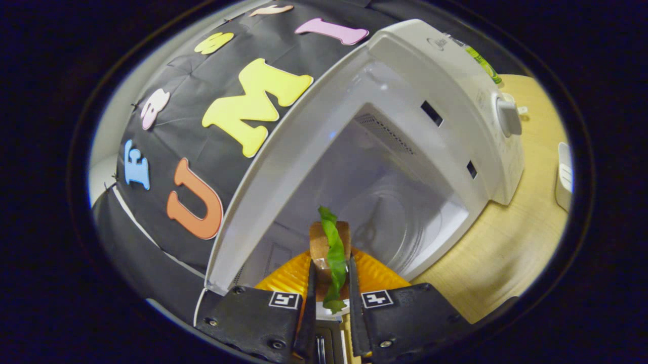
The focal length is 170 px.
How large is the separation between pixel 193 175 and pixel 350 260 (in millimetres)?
608

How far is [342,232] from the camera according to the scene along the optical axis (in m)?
0.124

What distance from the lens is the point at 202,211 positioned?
47.1 cm

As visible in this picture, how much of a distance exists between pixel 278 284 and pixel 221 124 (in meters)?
0.575

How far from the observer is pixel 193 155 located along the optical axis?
43.1 cm

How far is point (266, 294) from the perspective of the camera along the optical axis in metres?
0.061

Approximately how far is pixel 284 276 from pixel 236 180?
18.45 inches

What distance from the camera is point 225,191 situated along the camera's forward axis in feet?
1.541

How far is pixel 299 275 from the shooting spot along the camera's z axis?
0.301ft

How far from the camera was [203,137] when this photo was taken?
0.431 meters

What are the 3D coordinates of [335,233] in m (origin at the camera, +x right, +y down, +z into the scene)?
(0.008, 0.040, 0.114)

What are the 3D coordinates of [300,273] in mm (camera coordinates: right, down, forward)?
(-17, 68, 95)

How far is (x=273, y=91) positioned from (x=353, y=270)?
565mm

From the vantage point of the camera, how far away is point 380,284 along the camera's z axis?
0.077 metres

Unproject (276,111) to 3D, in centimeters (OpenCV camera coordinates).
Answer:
(-15.4, -26.6, 44.6)

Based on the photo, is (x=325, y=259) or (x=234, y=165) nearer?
(x=325, y=259)

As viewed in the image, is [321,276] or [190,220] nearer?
[321,276]

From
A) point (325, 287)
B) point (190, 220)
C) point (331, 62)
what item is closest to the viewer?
point (325, 287)

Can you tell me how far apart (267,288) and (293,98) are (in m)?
0.530

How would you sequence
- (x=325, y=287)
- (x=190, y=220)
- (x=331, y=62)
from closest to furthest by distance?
(x=325, y=287), (x=331, y=62), (x=190, y=220)

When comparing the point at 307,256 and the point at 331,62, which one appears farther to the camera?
the point at 331,62

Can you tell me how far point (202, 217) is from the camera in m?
0.477
